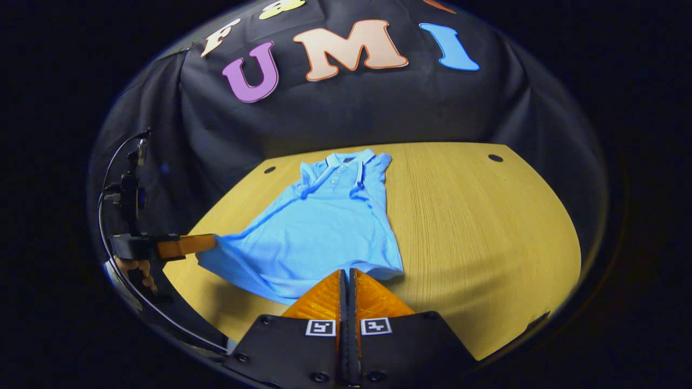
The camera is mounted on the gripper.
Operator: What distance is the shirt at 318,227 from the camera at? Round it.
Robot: ~34 cm.
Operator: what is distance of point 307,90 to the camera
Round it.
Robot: ~50 cm.
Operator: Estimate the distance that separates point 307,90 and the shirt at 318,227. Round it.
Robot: ~54 cm.
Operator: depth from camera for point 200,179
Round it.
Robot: ~69 cm.
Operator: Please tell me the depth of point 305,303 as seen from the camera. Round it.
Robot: ~9 cm.
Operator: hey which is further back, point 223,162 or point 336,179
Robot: Point 223,162.
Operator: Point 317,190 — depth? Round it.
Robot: ~45 cm.
